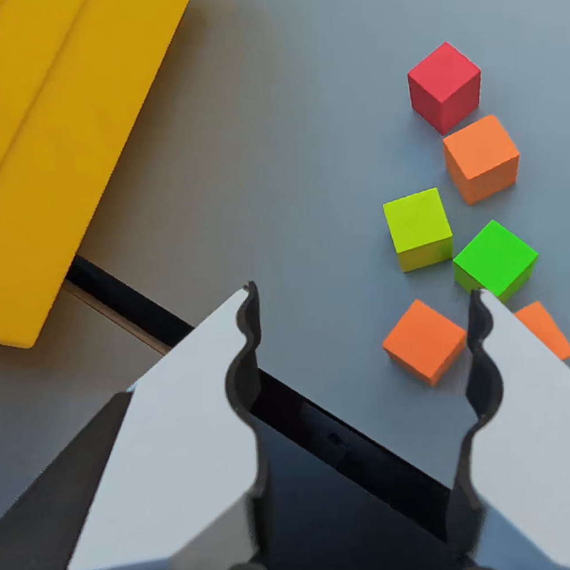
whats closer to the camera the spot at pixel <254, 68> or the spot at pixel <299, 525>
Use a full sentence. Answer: Of the spot at pixel <299, 525> and the spot at pixel <254, 68>, the one nearer the lens is the spot at pixel <299, 525>.
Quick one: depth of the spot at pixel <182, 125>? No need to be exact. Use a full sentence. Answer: As far as I can tell, the spot at pixel <182, 125> is 12in from the camera.
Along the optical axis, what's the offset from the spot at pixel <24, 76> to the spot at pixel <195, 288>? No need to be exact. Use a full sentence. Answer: The spot at pixel <195, 288> is more remote from the camera than the spot at pixel <24, 76> by 2in.
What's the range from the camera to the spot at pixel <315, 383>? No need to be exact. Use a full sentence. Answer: From where the picture was taken, the spot at pixel <315, 383> is about 9in away.
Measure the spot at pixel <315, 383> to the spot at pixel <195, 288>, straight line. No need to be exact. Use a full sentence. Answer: The distance separating the spot at pixel <315, 383> and the spot at pixel <195, 288> is roughly 3in.
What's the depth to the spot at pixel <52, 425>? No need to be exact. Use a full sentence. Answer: Relative to the camera, the spot at pixel <52, 425> sits at a depth of 10in.
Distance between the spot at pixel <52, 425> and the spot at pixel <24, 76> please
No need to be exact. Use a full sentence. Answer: The distance from the spot at pixel <52, 425> to the spot at pixel <24, 76> is 7in.
